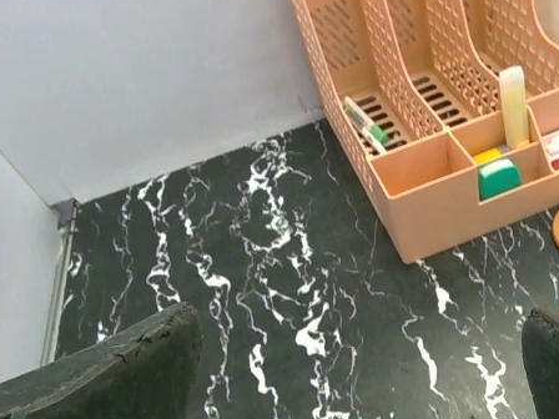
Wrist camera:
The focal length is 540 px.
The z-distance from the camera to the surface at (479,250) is 496 millimeters.
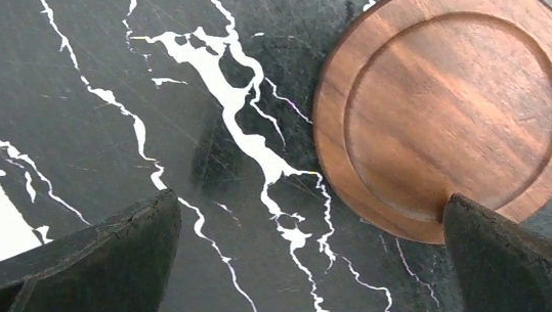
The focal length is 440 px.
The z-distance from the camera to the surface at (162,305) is 186 millimeters.
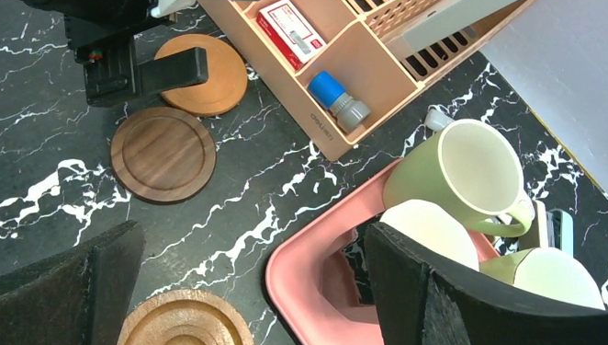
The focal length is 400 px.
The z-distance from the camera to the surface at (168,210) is 327 millimeters.
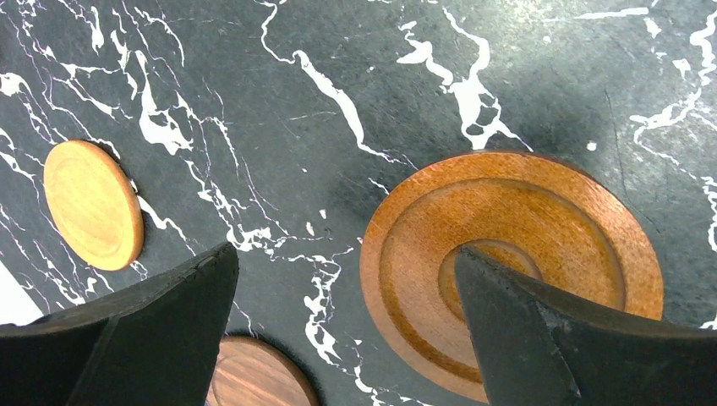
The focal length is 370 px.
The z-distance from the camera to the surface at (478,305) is 123 millimeters.
